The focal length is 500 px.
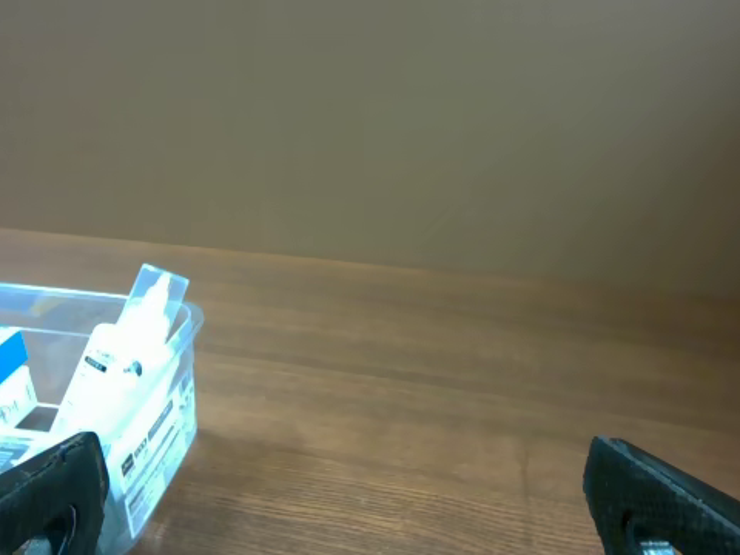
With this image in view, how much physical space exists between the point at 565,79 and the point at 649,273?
9.96 inches

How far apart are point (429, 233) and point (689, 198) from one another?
288 mm

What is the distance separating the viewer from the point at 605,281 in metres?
0.612

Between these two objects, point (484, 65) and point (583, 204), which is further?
point (583, 204)

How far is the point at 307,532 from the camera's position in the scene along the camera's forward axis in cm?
29.2

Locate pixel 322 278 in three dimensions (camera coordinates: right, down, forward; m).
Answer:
(-0.056, 0.001, 0.598)

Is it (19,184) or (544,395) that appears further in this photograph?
(19,184)

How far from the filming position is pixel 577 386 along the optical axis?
433 mm

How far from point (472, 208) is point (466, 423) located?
28.7 centimetres

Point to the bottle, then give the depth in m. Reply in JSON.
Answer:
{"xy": [125, 370], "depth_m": 0.289}

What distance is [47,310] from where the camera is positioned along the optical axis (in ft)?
1.077

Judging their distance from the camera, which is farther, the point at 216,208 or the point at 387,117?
the point at 216,208

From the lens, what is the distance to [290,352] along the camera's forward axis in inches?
18.02

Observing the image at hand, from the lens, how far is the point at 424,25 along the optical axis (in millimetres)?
511

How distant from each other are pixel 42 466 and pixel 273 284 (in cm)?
50.9

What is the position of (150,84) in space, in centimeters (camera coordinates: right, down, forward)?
(-25.9, -22.8, 57.9)

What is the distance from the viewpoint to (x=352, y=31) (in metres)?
0.523

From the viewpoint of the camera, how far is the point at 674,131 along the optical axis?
20.68 inches
